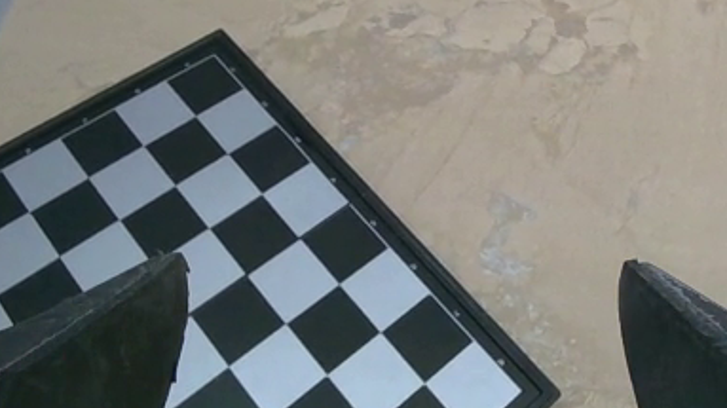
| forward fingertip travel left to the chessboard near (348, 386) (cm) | 8.2 |
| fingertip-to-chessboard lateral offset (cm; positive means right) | -3.9 |
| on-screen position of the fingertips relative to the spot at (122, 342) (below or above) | above |
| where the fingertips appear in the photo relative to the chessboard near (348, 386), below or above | above |
